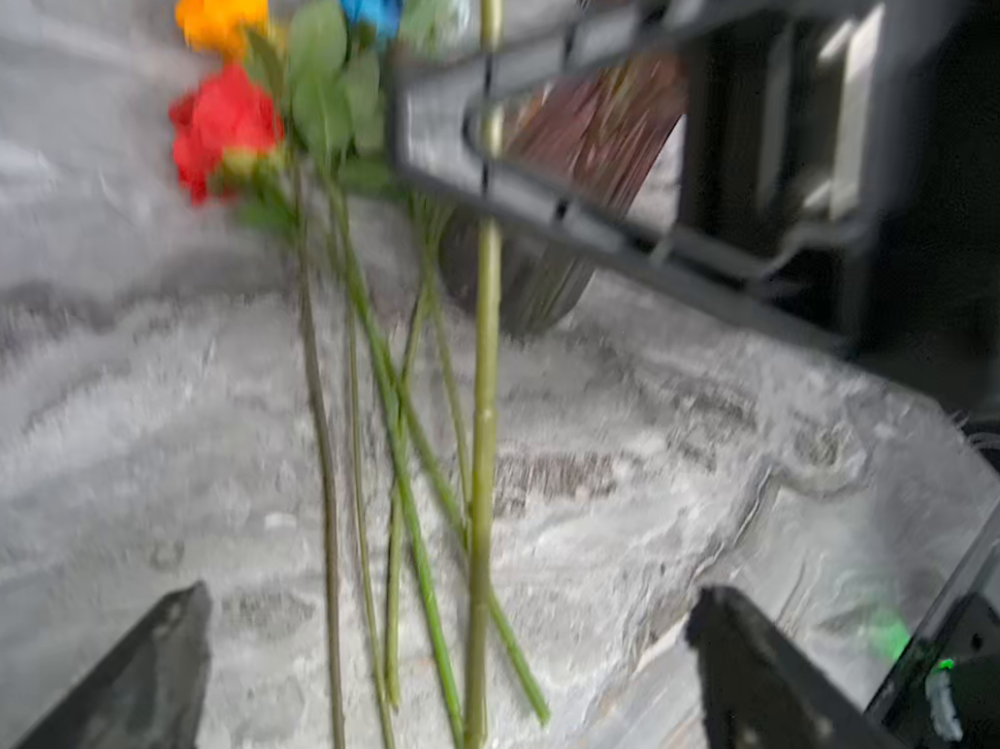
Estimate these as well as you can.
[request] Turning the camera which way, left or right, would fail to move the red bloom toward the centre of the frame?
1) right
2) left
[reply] 1) right
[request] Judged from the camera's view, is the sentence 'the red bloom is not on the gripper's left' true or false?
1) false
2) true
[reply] 1) false
